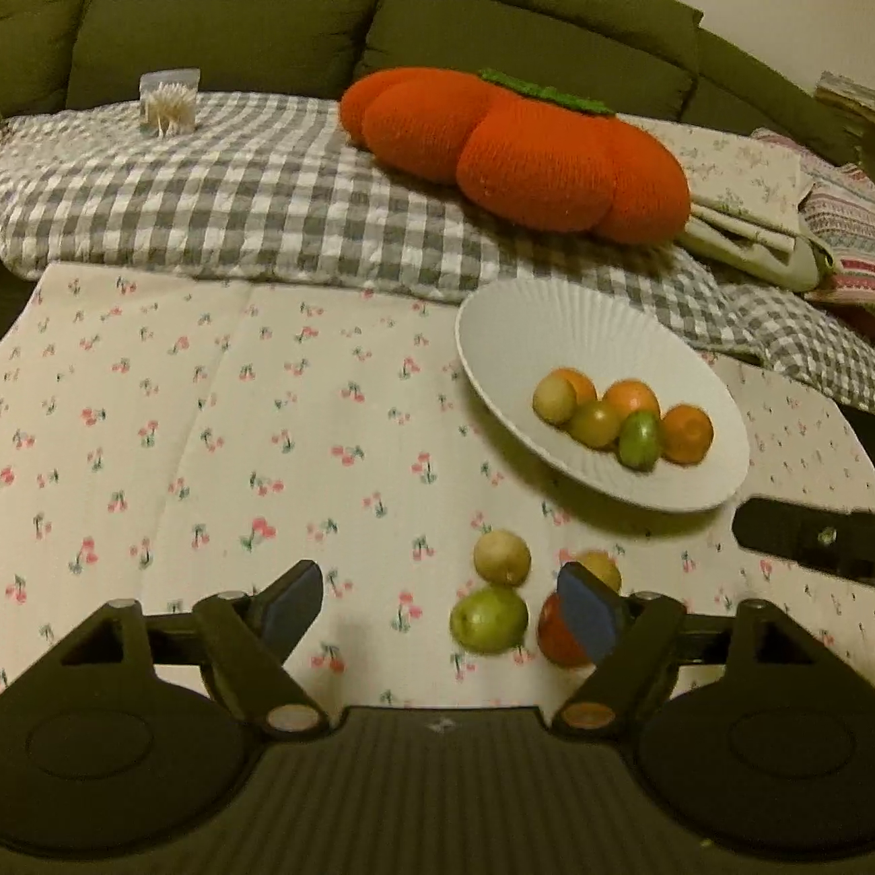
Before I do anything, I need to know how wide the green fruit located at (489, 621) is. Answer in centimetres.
About 3.3 cm
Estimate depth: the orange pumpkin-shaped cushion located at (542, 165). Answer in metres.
About 0.334 m
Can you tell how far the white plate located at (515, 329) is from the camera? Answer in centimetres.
About 33.8 cm
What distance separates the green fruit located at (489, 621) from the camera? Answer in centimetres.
About 19.4 cm
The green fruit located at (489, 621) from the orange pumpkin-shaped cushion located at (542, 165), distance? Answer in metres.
About 0.325 m
